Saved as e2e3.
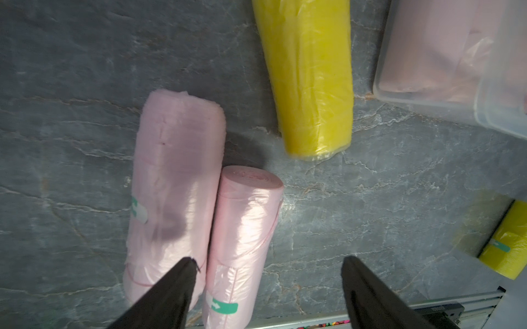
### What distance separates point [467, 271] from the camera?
36.2cm.

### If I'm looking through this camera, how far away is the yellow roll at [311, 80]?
10.6cm.

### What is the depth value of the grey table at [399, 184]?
22.6cm.

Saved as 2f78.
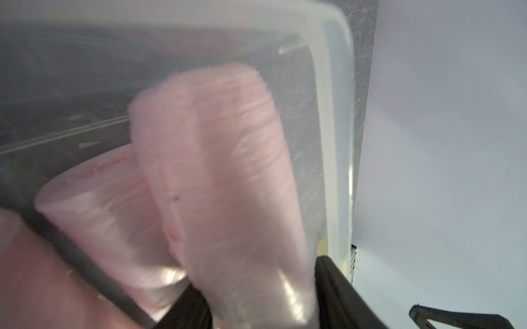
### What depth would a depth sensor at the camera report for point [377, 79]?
36.1cm.

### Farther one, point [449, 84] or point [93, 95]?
Point [449, 84].

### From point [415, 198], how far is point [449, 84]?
21.9cm.

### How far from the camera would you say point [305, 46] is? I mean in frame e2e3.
10.1cm.

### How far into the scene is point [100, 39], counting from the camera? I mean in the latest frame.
8.2cm.

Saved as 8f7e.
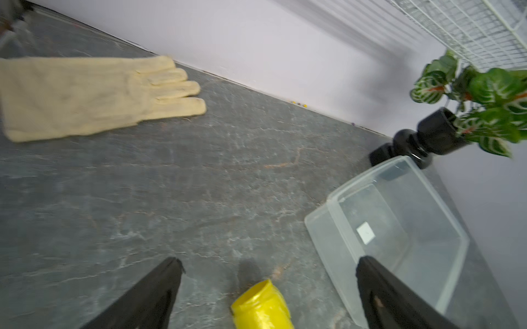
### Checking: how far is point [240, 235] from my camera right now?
27.9cm.

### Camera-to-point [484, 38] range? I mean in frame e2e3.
13.2cm.

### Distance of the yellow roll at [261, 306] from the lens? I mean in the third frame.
20.7cm.

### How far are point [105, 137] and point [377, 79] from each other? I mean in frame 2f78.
42.6cm.

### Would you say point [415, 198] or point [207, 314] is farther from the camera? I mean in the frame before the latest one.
Point [415, 198].

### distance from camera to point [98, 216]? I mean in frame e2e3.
13.5cm.

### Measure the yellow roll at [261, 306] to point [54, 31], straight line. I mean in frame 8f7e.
50.1cm.

